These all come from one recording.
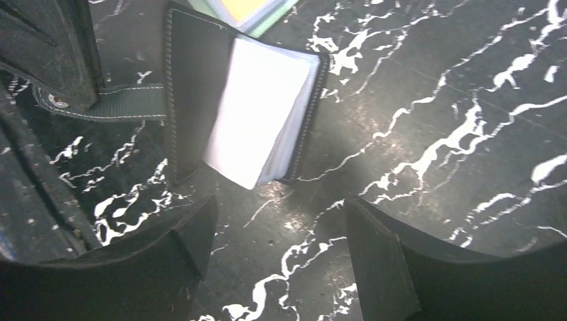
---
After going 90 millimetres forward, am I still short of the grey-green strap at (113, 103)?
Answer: nope
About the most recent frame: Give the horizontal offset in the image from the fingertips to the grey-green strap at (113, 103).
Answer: left: 95 millimetres
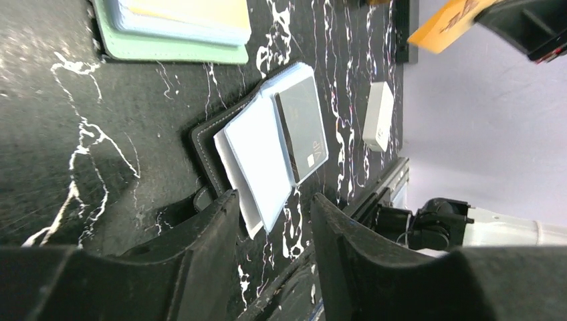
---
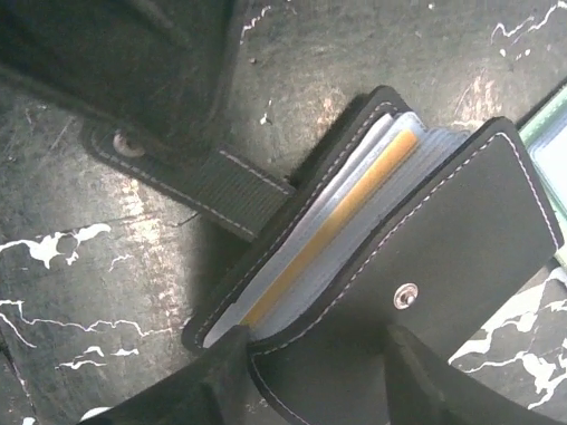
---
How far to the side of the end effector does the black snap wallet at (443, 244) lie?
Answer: right: 35 millimetres
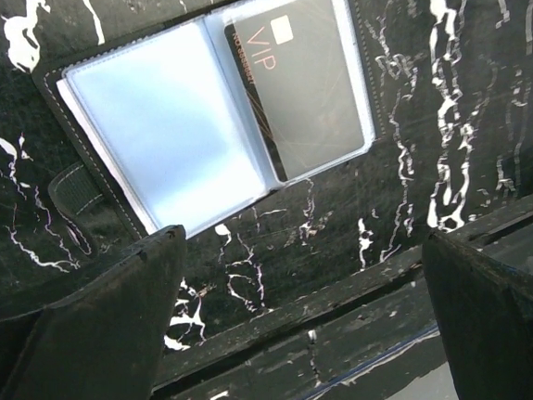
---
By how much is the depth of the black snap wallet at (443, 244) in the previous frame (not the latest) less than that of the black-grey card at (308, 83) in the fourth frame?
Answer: 68 millimetres
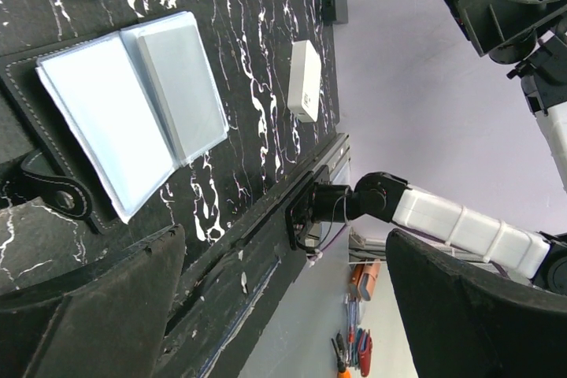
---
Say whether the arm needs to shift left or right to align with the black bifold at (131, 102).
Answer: left
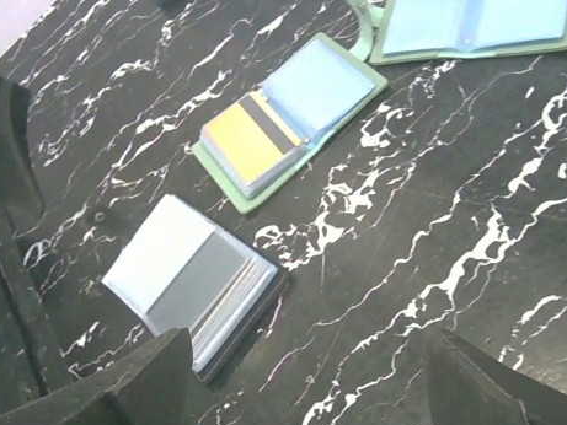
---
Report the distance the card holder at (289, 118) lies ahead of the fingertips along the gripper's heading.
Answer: approx. 301 millimetres
